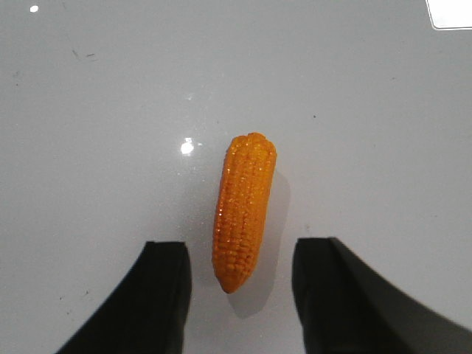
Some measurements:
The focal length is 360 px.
Input: The corn: how wide?
Output: Approx. 4.1 centimeters.
Input: How long is the corn physically?
Output: Approx. 13.7 centimeters.
